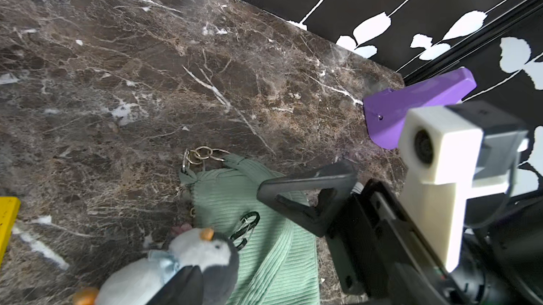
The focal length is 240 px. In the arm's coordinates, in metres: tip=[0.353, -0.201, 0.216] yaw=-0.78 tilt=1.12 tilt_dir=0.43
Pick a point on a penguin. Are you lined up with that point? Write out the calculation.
Penguin: at (204, 249)
Spot straight below the gripper: (173, 285)
Error right in the image ≈ -0.001 m
Error up in the image ≈ 0.022 m
Image right, in the arm's axes = (cos(yaw), sin(yaw)) = (cos(-0.78), sin(-0.78)) = (0.711, -0.703)
Image up, in the arm's axes = (-sin(yaw), cos(yaw)) = (0.703, 0.711)
Move = error right * image right + error up * image up = -0.001 * (0.711, -0.703) + 0.022 * (0.703, 0.711) = (0.015, 0.016) m
Goal = tip + move = (0.353, -0.201) + (0.015, 0.016) = (0.368, -0.185) m
Distance to move = sqrt(0.015^2 + 0.016^2) = 0.022 m
Lined up (within 0.02 m)? 0.022 >= 0.02, so no
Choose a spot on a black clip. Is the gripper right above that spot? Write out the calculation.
Black clip: at (245, 231)
Spot straight below the gripper: (173, 285)
Error right in the image ≈ 0.057 m
Error up in the image ≈ 0.049 m
Image right, in the arm's axes = (cos(yaw), sin(yaw)) = (cos(-0.78), sin(-0.78)) = (0.711, -0.703)
Image up, in the arm's axes = (-sin(yaw), cos(yaw)) = (0.703, 0.711)
Move = error right * image right + error up * image up = 0.057 * (0.711, -0.703) + 0.049 * (0.703, 0.711) = (0.075, -0.005) m
Goal = tip + move = (0.353, -0.201) + (0.075, -0.005) = (0.428, -0.206) m
Distance to move = sqrt(0.075^2 + (-0.005)^2) = 0.075 m
Lined up (within 0.02 m)? 0.075 >= 0.02, so no
